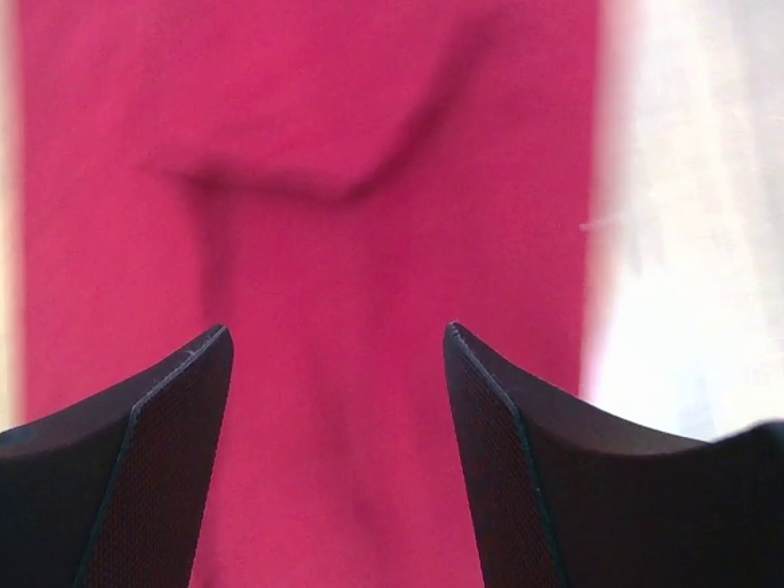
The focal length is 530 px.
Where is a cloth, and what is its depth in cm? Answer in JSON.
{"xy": [312, 146], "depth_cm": 23.1}
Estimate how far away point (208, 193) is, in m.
0.24
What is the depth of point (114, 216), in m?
0.25
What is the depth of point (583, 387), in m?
0.22
